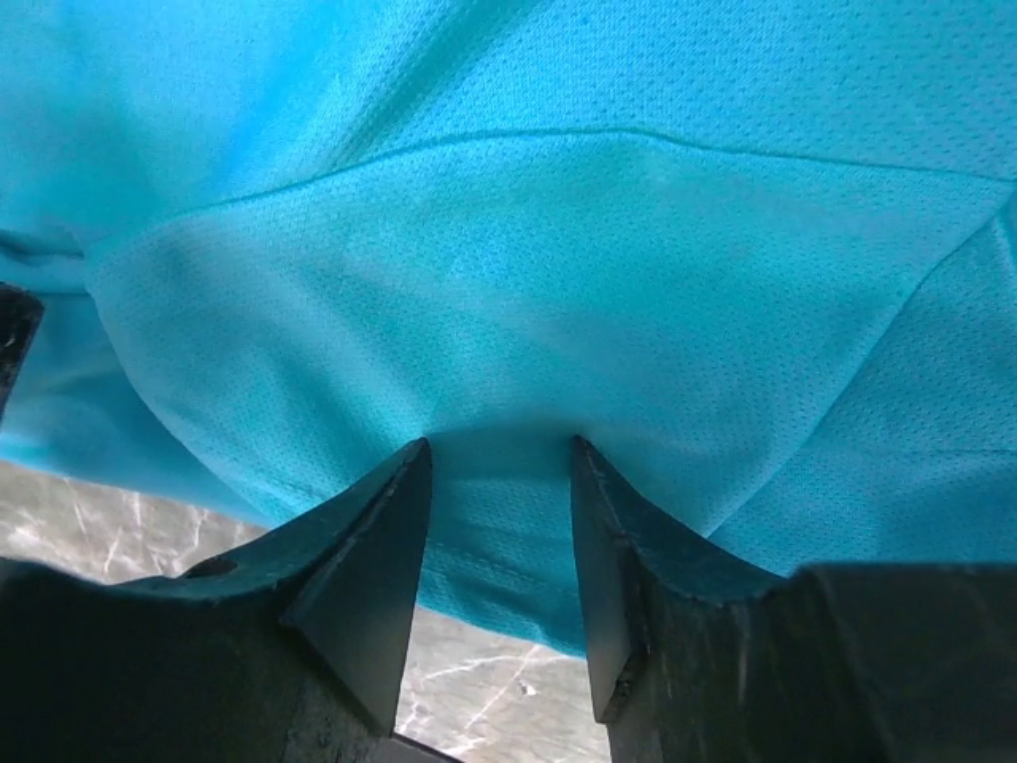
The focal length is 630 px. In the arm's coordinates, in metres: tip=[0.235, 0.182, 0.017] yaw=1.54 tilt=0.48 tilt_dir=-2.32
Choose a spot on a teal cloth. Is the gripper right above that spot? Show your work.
Teal cloth: at (701, 237)
Going straight down, the gripper lands at: (499, 455)
Gap right in the picture ≈ 0.038 m
Gap up in the picture ≈ 0.056 m
Picture right, in the arm's axes = (cos(yaw), sin(yaw)) = (cos(1.54), sin(1.54)) = (0.031, 1.000)
Picture up, in the arm's axes = (-sin(yaw), cos(yaw)) = (-1.000, 0.031)
Move = gap right × picture right + gap up × picture up = 0.038 × (0.031, 1.000) + 0.056 × (-1.000, 0.031) = (-0.055, 0.040) m
Goal = tip + move = (0.235, 0.182) + (-0.055, 0.040) = (0.180, 0.222) m
Distance to move = √((-0.055)² + 0.040²) = 0.068 m
Lined up (within 0.02 m)? 0.068 ≥ 0.02, so no
